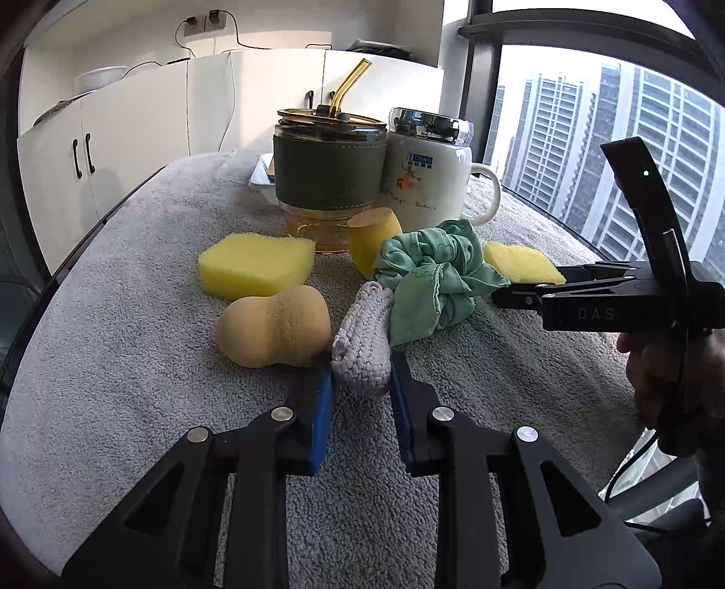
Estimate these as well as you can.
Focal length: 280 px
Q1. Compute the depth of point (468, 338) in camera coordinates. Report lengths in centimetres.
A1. Approximately 16.3 cm.

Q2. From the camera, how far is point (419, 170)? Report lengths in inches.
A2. Its depth is about 7.9 in.

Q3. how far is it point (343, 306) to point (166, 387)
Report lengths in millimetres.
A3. roughly 117 mm

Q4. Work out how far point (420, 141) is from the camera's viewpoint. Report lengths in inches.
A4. I'd say 7.6 in.

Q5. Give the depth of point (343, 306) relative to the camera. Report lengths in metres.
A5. 0.175 m, roughly.

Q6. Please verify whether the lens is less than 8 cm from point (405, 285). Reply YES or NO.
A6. NO

